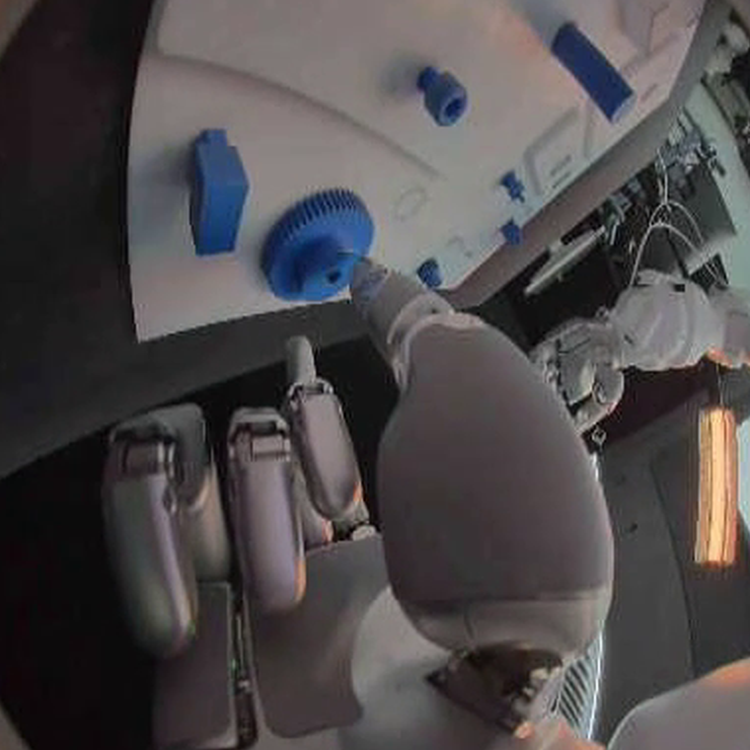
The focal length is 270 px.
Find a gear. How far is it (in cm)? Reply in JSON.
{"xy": [316, 245], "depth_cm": 11.8}
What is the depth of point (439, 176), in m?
0.145
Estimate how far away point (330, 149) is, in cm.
9.4
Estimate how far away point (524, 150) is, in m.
0.157
